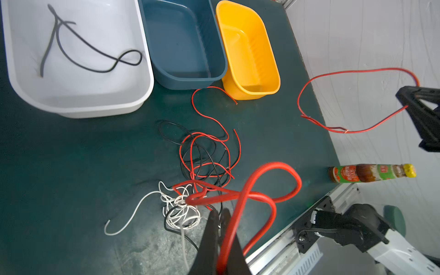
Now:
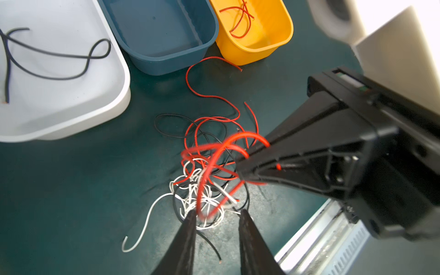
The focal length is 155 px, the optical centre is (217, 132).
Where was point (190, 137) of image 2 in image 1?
[186, 146]
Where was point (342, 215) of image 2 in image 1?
[294, 244]
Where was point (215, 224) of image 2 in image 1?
[189, 227]
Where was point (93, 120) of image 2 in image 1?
[113, 111]
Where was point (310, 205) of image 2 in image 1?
[270, 229]
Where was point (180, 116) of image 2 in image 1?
[181, 127]
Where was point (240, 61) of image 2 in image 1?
[236, 96]
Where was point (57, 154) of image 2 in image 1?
[67, 131]
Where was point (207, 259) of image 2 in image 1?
[176, 258]
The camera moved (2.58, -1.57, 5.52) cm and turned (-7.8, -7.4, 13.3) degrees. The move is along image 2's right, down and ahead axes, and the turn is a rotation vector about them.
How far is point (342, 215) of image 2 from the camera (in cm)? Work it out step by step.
In image 1: (294, 244)
Lens distortion: small, but non-square pixels can throw off triangulation
Depth by eye ≈ 34.9 cm
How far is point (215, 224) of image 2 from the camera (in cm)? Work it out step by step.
In image 1: (189, 227)
Lens distortion: small, but non-square pixels can throw off triangulation
Depth by eye ≈ 26.4 cm
